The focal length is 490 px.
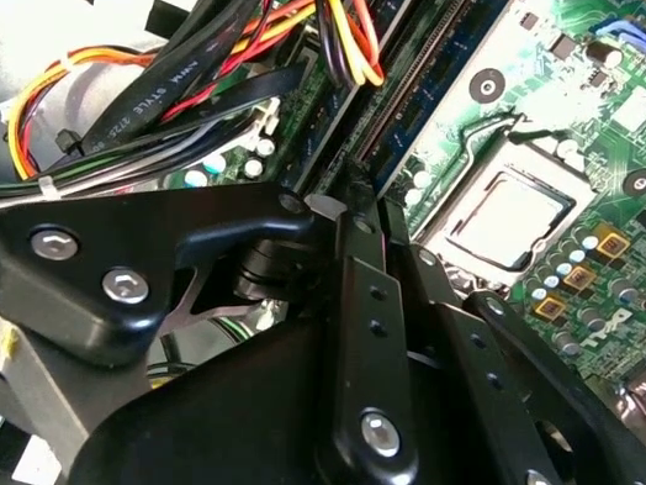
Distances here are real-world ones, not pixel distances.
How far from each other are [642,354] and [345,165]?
0.596 ft

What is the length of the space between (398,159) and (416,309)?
0.216ft

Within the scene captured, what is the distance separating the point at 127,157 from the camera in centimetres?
10.9

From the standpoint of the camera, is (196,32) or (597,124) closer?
(196,32)

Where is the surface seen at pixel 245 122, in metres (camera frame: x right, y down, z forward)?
(-0.021, -0.033, 0.135)

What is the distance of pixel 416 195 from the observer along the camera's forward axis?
18.1cm

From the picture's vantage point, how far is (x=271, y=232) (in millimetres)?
106

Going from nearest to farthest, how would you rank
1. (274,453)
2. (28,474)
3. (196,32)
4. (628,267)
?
(274,453) < (196,32) < (28,474) < (628,267)

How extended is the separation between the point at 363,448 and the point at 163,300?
3.5cm

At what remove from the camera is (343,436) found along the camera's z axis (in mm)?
62

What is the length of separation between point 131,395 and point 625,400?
260 millimetres

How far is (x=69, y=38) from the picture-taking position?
0.560 ft

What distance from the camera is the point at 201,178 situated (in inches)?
6.70

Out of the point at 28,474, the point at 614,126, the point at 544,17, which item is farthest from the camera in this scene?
the point at 614,126

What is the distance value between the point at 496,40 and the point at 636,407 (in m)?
0.200

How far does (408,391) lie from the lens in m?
0.074

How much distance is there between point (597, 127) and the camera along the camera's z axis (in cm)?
16.9

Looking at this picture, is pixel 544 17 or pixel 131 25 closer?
pixel 131 25

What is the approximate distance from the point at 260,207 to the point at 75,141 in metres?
0.048

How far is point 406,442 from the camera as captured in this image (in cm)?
6.6

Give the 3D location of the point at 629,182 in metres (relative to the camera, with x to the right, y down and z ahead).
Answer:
(0.115, -0.023, 0.181)

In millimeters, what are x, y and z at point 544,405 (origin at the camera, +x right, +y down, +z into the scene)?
(46, 34, 101)
